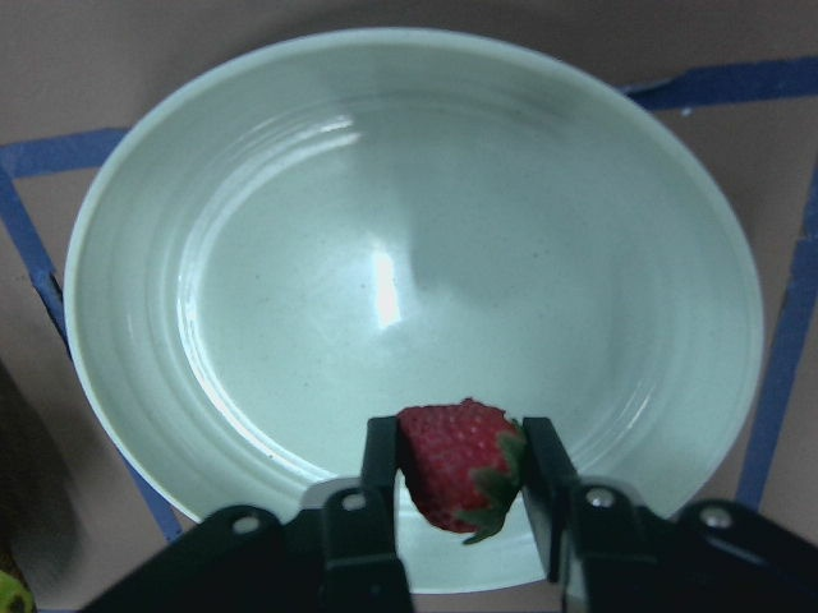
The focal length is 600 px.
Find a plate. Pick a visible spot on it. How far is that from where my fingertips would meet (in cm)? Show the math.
Where the fingertips would meet: at (462, 449), depth ≈ 15.9 cm
Plate: at (362, 224), depth ≈ 16.9 cm
Ahead = object depth − fingertip depth = 16.9 − 15.9 = 1.0 cm
Right of the fingertips ≈ -2.8 cm
Down from the fingertips ≈ -6.1 cm
Distance = √(ahead² + right² + down²) = √(1.0² + (-2.8)² + (-6.1)²) = 6.8 cm
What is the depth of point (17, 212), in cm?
18.1
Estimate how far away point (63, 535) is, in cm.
26.8
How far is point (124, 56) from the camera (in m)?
0.154
